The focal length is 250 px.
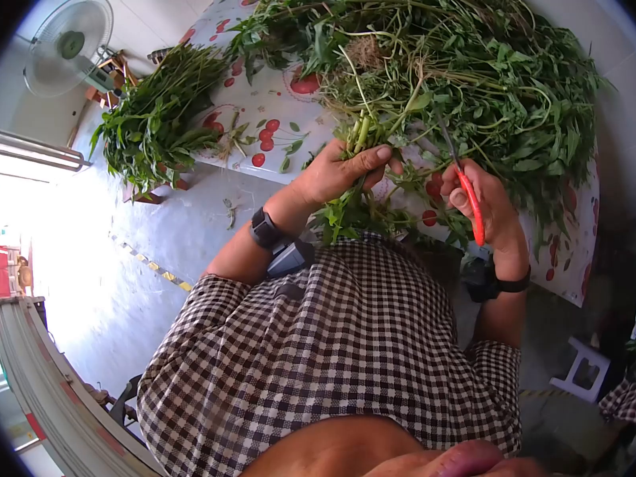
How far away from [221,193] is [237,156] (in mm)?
963

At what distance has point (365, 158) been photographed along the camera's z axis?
0.247m

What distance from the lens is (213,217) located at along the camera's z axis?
4.235 ft

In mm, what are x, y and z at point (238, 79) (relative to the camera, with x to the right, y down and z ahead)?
(-174, -341, 425)

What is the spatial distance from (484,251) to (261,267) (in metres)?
0.361

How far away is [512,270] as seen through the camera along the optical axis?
0.797ft

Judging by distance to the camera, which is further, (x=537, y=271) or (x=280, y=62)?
(x=280, y=62)

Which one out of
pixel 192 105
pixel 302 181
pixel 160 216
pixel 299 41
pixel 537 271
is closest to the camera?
pixel 302 181

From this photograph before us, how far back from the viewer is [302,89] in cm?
39.6

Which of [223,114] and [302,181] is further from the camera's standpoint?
[223,114]

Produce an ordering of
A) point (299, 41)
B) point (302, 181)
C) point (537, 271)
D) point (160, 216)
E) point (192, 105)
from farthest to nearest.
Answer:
1. point (160, 216)
2. point (192, 105)
3. point (299, 41)
4. point (537, 271)
5. point (302, 181)

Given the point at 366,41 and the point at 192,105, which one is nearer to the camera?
the point at 366,41

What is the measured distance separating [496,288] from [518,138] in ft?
0.880

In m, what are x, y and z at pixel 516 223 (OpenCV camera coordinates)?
(0.237, -0.020, 0.222)

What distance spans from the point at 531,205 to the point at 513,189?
0.238ft

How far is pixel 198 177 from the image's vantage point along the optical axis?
1339mm

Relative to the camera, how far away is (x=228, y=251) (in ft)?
1.095

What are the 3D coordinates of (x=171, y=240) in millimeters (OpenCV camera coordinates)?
(-953, 9, 1379)

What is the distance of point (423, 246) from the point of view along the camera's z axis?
1.816ft

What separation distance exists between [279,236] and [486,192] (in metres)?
0.263

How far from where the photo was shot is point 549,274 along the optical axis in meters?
0.323

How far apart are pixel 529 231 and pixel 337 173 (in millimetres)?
390

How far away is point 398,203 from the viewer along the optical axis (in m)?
0.364
